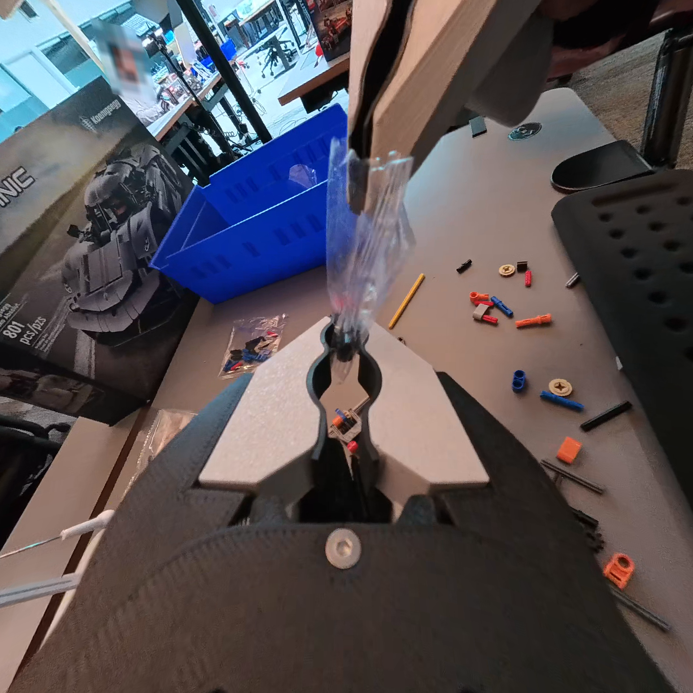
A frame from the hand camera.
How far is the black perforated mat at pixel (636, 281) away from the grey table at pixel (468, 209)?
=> 18.8 centimetres or so.
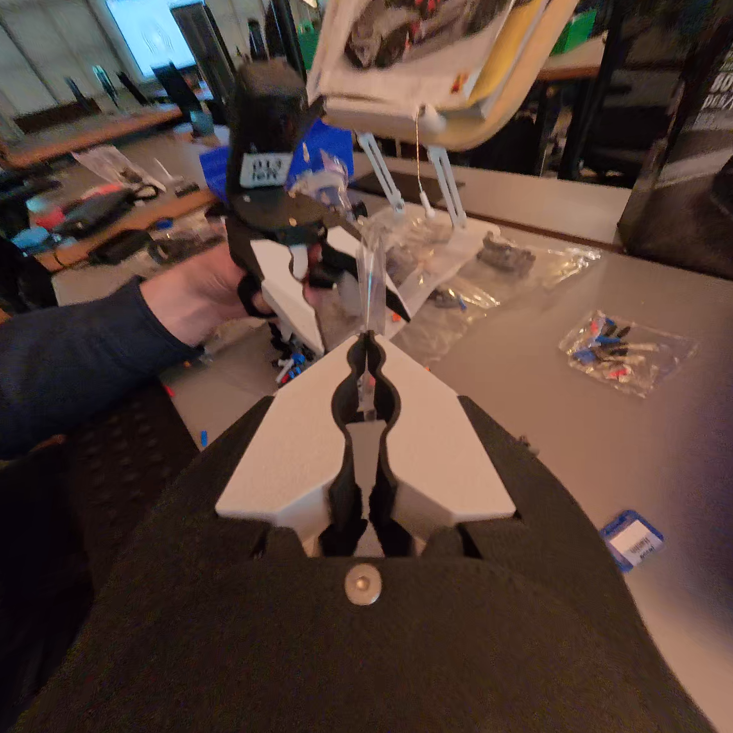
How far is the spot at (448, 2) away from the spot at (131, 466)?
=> 51.6 centimetres or so.
